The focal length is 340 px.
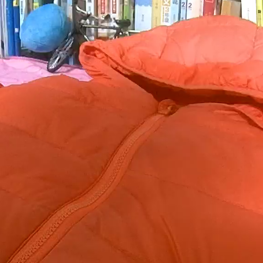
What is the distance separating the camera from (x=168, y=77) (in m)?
0.317

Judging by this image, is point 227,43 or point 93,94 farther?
point 227,43

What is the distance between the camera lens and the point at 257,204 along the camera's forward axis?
0.180m

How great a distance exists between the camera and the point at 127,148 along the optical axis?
9.10 inches

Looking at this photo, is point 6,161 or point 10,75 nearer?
point 6,161

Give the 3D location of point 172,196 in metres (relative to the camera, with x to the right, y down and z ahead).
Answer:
(0.023, 0.035, 0.186)

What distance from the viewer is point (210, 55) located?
0.348 m

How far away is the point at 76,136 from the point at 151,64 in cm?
13.8

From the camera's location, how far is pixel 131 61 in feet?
1.138

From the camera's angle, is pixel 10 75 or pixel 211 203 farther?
pixel 10 75

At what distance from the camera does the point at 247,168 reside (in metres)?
0.208

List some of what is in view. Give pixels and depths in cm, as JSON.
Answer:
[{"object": "jacket", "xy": [72, 181], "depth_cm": 19.7}]

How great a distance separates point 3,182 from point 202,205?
11.1 centimetres

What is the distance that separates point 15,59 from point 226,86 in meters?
0.371

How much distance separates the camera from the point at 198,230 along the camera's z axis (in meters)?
0.163

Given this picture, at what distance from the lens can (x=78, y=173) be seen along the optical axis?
0.667 feet

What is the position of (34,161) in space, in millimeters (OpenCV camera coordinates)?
(-59, 18, 206)

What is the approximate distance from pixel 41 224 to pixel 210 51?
10.29 inches
